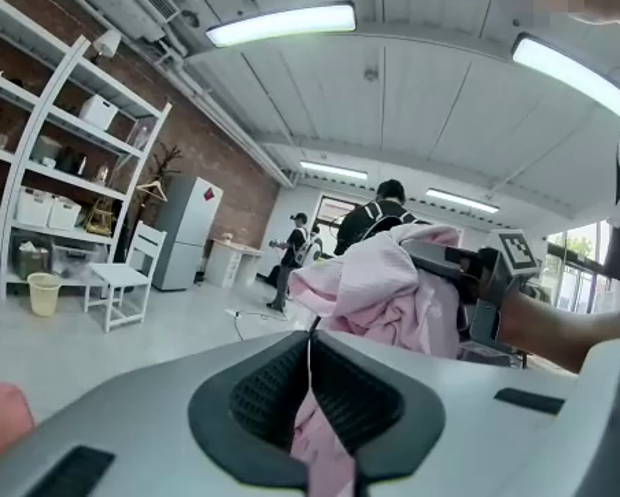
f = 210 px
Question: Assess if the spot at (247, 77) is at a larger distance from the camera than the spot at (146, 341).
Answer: yes

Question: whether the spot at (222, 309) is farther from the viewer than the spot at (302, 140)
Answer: no

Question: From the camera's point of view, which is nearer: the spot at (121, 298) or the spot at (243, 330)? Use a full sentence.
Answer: Of the spot at (121, 298) and the spot at (243, 330), the shallower in depth is the spot at (121, 298).

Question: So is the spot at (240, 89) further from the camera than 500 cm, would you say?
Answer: no

